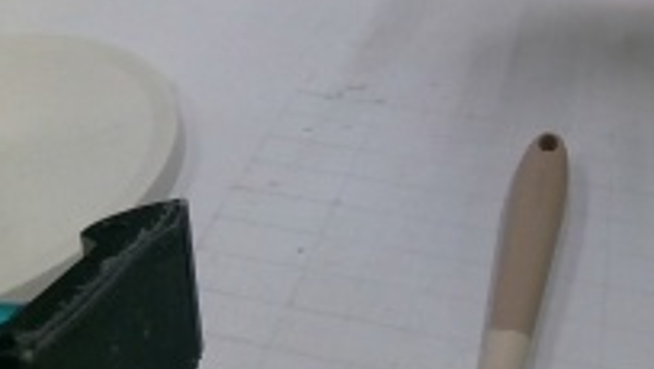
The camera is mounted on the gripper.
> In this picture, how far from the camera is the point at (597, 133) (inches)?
13.3 in
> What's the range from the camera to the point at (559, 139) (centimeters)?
31.2 cm
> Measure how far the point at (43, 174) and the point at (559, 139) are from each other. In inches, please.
9.1 in
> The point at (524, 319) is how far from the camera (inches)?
10.0 in
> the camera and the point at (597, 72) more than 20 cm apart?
yes
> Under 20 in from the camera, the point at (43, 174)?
yes
